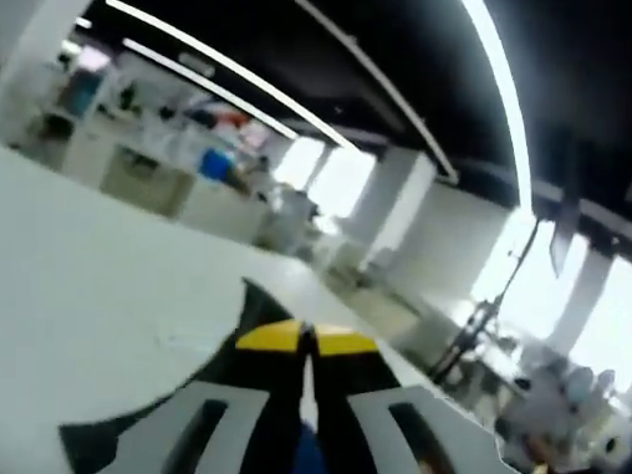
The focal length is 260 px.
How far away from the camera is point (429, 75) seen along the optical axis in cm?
250.3

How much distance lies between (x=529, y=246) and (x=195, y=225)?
240.6 centimetres

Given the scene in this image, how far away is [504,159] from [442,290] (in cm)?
263.6

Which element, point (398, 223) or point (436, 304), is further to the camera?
point (398, 223)

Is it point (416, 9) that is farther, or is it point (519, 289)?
point (519, 289)

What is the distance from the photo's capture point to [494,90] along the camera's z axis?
2083mm

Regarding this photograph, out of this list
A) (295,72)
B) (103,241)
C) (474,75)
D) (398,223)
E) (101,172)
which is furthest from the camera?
(398,223)

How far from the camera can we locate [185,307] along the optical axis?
49.3 cm

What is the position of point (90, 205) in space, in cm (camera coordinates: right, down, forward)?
(-64.8, -7.0, 55.2)

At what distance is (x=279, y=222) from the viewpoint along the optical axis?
2.548 meters

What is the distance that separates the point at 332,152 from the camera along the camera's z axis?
7134mm

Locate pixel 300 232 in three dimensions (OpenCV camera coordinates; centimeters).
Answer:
(-13.8, -4.4, 235.9)

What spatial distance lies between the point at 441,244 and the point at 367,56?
376.6 centimetres

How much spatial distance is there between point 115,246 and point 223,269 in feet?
1.107

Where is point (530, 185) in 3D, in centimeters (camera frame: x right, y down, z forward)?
(299.5, -60.9, 273.0)

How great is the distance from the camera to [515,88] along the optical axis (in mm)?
1428

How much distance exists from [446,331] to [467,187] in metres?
3.810

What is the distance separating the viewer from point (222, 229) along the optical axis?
238.1 centimetres

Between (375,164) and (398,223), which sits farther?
(375,164)

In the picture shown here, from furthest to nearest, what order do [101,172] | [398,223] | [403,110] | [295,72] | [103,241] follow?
[398,223]
[295,72]
[403,110]
[101,172]
[103,241]

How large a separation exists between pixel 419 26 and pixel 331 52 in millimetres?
1425

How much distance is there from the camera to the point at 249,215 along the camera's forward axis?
247.8 centimetres

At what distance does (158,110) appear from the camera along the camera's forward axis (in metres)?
6.398
